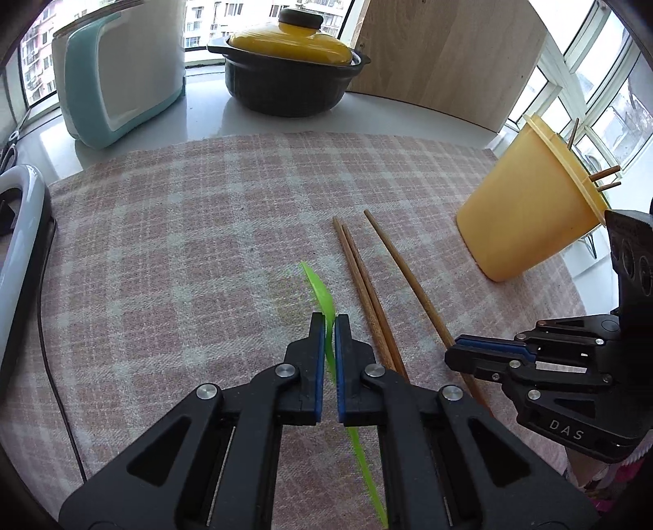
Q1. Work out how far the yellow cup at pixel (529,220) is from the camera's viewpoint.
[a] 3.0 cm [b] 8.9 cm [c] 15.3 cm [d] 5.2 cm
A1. [c]

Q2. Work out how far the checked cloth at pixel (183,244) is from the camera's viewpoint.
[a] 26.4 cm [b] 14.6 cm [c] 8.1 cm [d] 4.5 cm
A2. [b]

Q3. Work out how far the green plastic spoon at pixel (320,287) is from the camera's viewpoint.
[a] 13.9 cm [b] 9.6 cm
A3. [a]

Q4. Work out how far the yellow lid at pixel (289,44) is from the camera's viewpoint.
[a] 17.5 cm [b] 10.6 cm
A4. [a]

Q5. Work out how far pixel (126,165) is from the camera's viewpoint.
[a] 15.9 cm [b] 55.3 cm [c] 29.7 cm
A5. [a]

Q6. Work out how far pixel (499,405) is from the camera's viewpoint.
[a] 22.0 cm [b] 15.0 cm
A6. [b]

